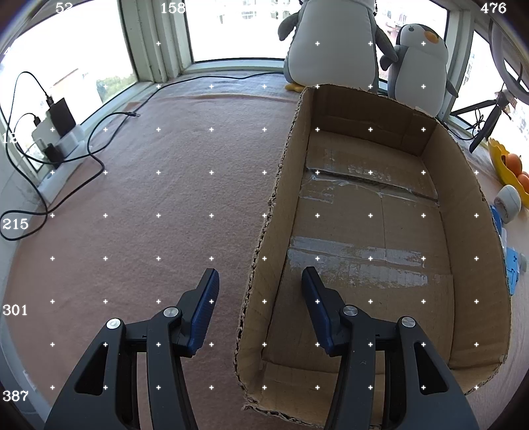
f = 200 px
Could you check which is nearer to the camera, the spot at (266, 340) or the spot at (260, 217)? spot at (266, 340)
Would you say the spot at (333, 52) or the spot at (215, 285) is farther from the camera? spot at (333, 52)
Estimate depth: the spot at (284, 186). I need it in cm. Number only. 10.9
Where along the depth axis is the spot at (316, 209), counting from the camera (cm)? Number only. 15.7
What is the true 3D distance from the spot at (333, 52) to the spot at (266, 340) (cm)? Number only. 38.1
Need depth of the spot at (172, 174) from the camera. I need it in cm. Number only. 19.4
